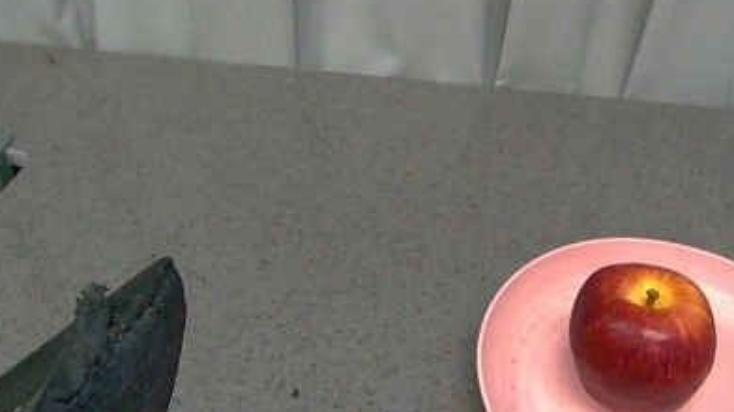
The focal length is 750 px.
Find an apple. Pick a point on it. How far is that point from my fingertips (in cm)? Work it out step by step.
Where the fingertips would meet: pixel (495, 285), depth ≈ 10.2 cm
Apple: pixel (643, 326), depth ≈ 38.1 cm
Ahead = object depth - fingertip depth = 38.1 - 10.2 = 27.9 cm
Right of the fingertips ≈ 10.4 cm
Down from the fingertips ≈ 7.2 cm
Distance = sqrt(ahead^2 + right^2 + down^2) = sqrt(27.9^2 + 10.4^2 + 7.2^2) = 30.6 cm
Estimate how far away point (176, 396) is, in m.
0.42
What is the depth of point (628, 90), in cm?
73.8
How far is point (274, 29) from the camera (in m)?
0.74
